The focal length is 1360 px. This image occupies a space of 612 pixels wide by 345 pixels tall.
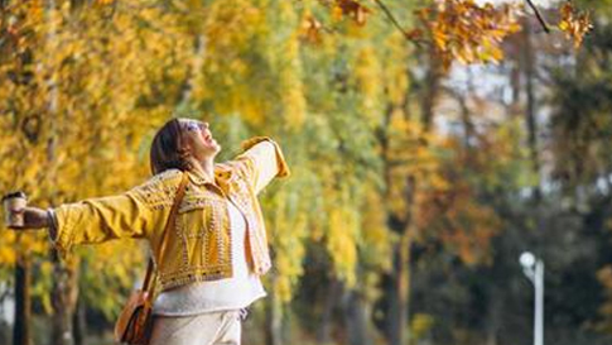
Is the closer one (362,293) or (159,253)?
(159,253)

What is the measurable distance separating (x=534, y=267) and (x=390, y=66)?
2378 cm

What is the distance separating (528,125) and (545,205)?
9.76 feet

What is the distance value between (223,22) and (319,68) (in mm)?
4637

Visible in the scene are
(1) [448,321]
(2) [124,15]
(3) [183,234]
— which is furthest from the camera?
(1) [448,321]

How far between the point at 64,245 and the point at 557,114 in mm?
21135

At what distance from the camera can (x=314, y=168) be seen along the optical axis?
25492 millimetres

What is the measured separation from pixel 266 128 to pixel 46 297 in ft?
21.6

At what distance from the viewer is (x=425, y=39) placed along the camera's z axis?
1192 centimetres

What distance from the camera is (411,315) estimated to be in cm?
5361

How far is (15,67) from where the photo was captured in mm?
17948

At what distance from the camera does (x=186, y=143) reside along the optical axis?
734 cm

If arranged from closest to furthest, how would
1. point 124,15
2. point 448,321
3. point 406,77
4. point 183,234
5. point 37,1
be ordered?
point 183,234 → point 37,1 → point 124,15 → point 406,77 → point 448,321

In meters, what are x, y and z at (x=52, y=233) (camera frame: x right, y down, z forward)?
(-1.25, 0.30, 6.66)

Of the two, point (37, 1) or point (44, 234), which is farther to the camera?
point (44, 234)

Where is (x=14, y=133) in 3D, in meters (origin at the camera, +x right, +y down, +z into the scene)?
(-4.07, -0.55, 18.90)

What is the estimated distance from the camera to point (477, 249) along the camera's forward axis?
145ft

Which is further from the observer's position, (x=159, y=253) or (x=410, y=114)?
(x=410, y=114)

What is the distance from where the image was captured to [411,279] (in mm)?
52077

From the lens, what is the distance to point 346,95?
2674cm

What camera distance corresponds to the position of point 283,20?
22.8m

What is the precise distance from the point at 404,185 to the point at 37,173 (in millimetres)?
17712

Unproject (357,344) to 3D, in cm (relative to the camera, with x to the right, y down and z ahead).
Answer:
(129, 429, 3378)
